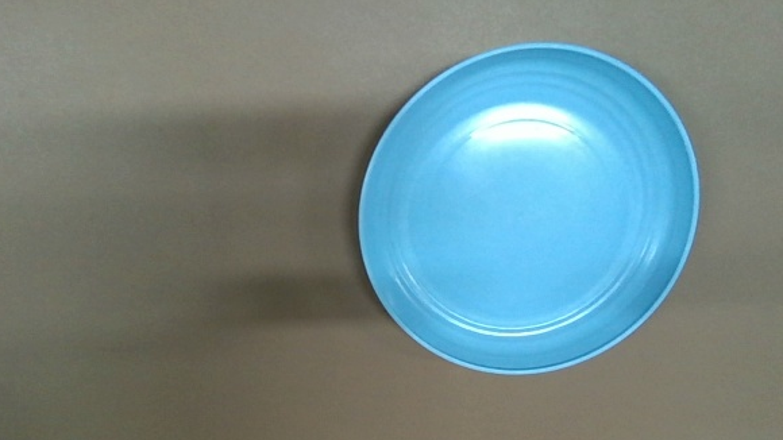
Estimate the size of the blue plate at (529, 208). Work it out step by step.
Actual size ≈ 19.5 cm
Edge pixels: (406, 331), (653, 84)
Apparent size = sqrt((653 - 406)^2 + (331 - 84)^2) = 349 px
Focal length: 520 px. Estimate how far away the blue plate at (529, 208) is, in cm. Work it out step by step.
Distance = focal length * actual size / apparent size = 520 * 19.5 / 349 = 29.1 cm
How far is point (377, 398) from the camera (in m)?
0.370
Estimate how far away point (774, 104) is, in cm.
30.3
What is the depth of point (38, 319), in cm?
35.0
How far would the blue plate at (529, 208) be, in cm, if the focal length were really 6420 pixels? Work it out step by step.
Distance = focal length * actual size / apparent size = 6420 * 19.5 / 349 = 358.7 cm
